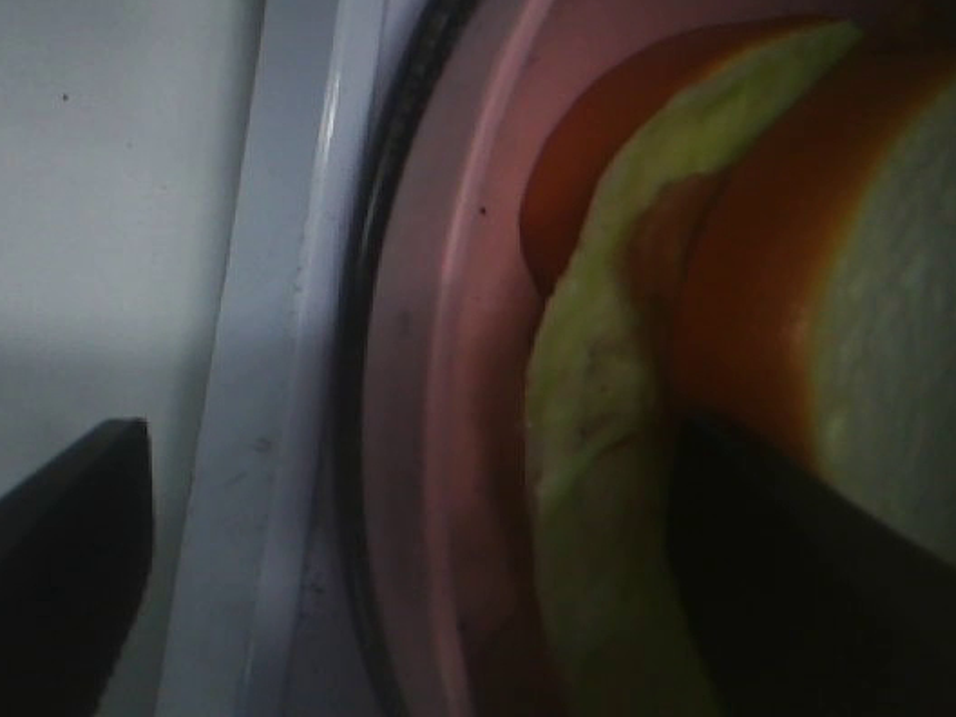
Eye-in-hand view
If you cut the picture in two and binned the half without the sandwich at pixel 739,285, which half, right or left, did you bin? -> left
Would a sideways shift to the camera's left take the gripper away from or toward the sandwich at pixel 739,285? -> away from
